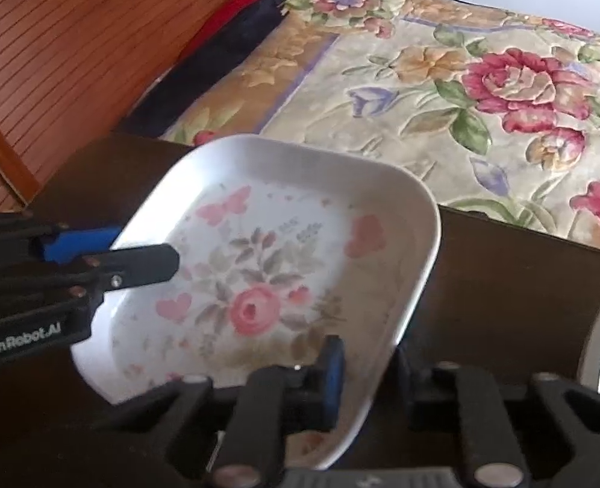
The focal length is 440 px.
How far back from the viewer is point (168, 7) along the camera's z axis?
2.800ft

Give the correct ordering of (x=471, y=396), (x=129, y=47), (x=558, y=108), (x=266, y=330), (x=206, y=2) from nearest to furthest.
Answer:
(x=471, y=396) → (x=266, y=330) → (x=558, y=108) → (x=129, y=47) → (x=206, y=2)

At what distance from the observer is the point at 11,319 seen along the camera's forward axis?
5.12 inches

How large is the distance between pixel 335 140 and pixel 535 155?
34.3 cm

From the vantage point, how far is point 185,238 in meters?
0.21

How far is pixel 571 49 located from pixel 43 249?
41.13 inches

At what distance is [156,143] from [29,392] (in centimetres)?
18.1

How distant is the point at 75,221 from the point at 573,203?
0.65m

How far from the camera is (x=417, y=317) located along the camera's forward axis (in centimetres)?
17.0

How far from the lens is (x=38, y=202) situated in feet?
0.98

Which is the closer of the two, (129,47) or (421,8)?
(129,47)

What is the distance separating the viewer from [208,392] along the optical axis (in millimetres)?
87

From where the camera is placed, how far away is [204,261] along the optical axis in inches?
7.75

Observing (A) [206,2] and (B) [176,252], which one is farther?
(A) [206,2]

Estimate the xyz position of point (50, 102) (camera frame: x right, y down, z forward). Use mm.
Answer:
(-470, -253, 701)

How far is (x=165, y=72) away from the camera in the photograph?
0.91 m

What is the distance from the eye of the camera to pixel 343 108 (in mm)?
798

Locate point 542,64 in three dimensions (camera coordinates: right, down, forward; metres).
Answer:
(0.497, -0.384, 0.788)

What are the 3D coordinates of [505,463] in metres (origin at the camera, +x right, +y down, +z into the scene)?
(0.027, 0.031, 0.052)

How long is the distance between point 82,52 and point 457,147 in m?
0.71

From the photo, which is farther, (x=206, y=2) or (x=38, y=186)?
(x=206, y=2)

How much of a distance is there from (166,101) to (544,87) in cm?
74.3

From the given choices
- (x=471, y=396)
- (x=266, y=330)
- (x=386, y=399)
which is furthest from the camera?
(x=266, y=330)
